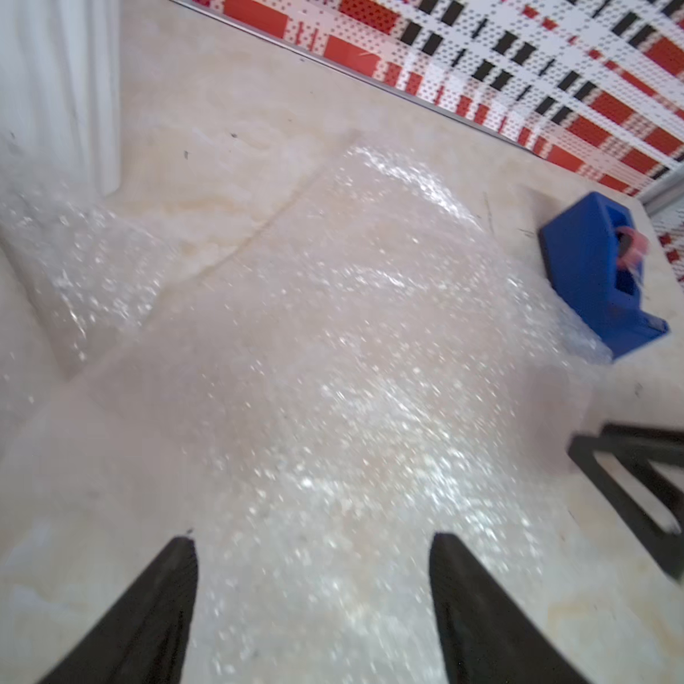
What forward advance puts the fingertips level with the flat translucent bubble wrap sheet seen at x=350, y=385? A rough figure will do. 16 centimetres
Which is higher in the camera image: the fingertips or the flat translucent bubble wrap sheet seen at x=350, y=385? the flat translucent bubble wrap sheet seen at x=350, y=385
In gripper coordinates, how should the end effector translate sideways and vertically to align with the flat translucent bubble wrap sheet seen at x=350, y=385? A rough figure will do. right 3 centimetres and down 6 centimetres
